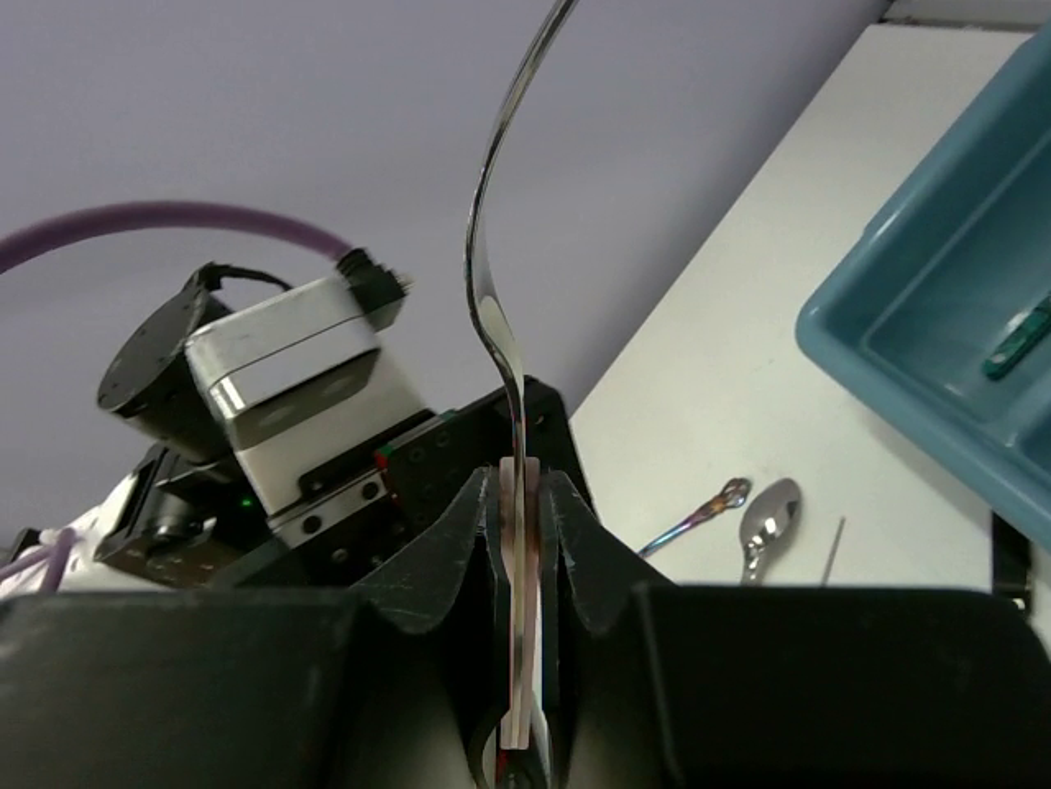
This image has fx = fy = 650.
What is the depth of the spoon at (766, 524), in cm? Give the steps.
Physical size ≈ 7.2 cm
Edges: (744, 562), (792, 481)
Size in the image = √((792 - 744)² + (562 - 481)²) = 94 px
Distance = focal length × physical size / size in the image = 650 × 7.2 / 94 = 49.8 cm
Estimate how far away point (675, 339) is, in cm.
68.5
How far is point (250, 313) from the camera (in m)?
0.16
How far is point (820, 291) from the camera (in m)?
0.43
